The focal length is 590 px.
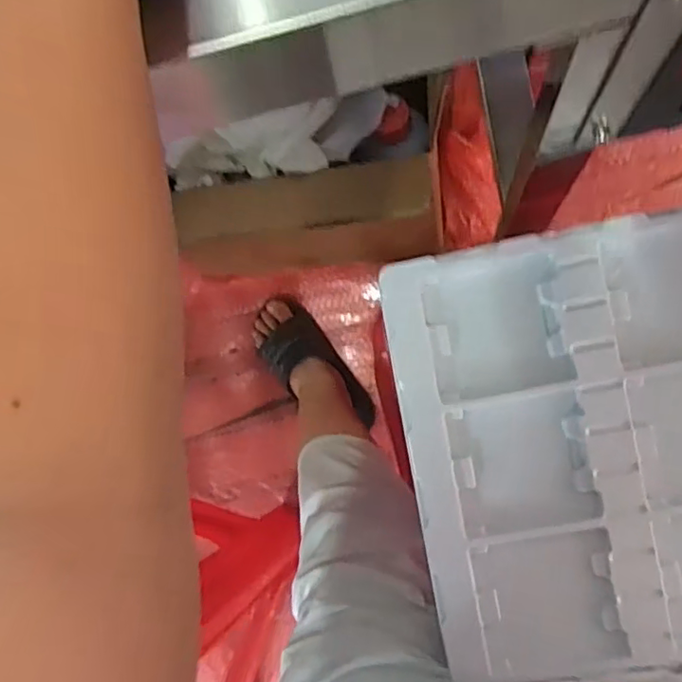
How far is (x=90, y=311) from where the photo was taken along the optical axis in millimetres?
163

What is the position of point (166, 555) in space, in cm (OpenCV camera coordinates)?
(-4.9, 6.2, 16.5)

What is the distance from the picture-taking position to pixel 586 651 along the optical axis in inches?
15.05

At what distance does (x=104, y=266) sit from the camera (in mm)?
169

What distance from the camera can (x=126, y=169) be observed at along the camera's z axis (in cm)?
17.4

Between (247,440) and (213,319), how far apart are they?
210 mm

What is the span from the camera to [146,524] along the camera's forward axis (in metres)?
0.163

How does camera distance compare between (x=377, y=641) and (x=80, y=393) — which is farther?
(x=377, y=641)

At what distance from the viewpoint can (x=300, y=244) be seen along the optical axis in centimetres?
80.3

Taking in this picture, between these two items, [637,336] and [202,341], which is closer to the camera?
[637,336]

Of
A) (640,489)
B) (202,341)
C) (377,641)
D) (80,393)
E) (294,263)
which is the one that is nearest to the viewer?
(80,393)

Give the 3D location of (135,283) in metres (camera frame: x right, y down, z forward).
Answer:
(-0.058, -0.016, 0.175)

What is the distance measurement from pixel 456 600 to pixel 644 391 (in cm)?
20.2

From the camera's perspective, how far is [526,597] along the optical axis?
0.402m

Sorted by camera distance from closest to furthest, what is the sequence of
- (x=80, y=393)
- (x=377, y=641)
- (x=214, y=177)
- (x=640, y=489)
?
(x=80, y=393) → (x=640, y=489) → (x=377, y=641) → (x=214, y=177)

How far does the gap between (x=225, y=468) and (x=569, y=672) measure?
73.2 centimetres

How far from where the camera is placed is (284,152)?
653 mm

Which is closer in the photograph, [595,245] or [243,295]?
[595,245]

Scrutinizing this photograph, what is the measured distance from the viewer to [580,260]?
1.361ft

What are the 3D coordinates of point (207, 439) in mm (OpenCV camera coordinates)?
(-226, 172, 1011)

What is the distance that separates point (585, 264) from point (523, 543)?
0.206 metres

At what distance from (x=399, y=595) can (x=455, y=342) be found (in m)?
0.228

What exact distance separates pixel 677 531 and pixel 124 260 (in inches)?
15.69
